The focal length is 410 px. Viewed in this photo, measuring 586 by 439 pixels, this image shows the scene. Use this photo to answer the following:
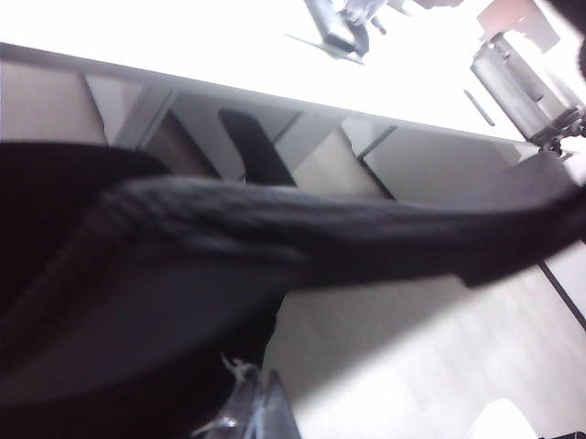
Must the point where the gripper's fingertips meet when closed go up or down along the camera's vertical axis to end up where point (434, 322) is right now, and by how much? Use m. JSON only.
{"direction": "down", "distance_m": 0.470}

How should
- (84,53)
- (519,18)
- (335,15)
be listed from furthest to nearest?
(519,18), (335,15), (84,53)

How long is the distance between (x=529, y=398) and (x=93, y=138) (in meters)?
2.450

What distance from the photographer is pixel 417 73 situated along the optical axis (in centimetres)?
127.8

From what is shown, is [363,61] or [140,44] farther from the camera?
[363,61]

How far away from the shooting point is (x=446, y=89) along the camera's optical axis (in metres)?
1.397

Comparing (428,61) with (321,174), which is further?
(321,174)

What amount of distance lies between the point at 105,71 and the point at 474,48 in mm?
1816

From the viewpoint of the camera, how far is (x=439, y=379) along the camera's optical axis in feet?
6.077

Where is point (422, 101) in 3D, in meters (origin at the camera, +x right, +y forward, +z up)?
(0.329, 1.127, 0.321)

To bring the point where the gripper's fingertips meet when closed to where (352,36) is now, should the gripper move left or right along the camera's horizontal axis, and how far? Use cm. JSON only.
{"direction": "right", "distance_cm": 12.7}

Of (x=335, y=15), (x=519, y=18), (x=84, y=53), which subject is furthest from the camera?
(x=519, y=18)

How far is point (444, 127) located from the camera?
1.135 meters

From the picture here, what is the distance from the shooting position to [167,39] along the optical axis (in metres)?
0.526

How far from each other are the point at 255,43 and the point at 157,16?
0.591 ft

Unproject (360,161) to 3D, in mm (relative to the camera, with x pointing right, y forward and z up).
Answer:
(357, 2491, 356)

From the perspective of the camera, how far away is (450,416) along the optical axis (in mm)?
1758

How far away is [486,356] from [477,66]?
4.792 ft

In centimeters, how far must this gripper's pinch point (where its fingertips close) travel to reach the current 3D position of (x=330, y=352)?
151.3

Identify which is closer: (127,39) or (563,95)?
(127,39)

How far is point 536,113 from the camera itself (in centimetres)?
165.1

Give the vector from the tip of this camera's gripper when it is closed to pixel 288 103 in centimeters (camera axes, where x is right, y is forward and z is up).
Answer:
(-1.0, 57.0, 22.5)

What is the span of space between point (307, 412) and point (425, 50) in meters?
1.324

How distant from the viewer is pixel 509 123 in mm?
1730

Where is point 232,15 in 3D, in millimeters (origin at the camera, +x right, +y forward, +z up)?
(-112, 681, 336)

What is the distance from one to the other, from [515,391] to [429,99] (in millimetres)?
1783

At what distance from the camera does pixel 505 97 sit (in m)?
1.715
